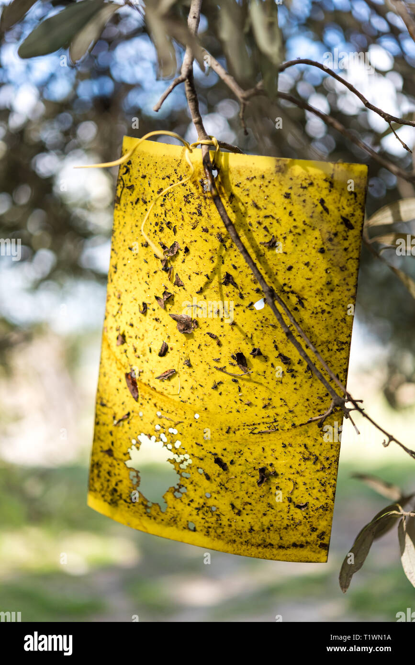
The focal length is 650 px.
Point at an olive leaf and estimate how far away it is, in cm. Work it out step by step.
Position in the image: (367, 542)
Edge pixels: (340, 587), (394, 503)
Apparent span = √((394 − 340)² + (587 − 503)²) = 100 px
Actual span ≈ 6.4 cm
Distance = focal length × actual span / apparent span = 650 × 6.4 / 100 = 41.6 cm
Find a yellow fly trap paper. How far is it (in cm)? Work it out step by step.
Position in the image: (225, 353)
Edge pixels: (211, 546), (238, 157)
Apparent span = √((238 − 211)² + (546 − 157)²) = 390 px
Actual span ≈ 22.2 cm
Distance = focal length × actual span / apparent span = 650 × 22.2 / 390 = 37.0 cm
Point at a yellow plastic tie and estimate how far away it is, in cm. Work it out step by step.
Position in the image: (168, 188)
Edge pixels: (140, 229), (180, 136)
Apparent span = √((180 − 140)² + (229 − 136)²) = 101 px
Actual span ≈ 5.5 cm
Distance = focal length × actual span / apparent span = 650 × 5.5 / 101 = 35.4 cm
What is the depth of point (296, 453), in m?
0.367
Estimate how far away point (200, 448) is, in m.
0.377
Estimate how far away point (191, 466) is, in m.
0.381
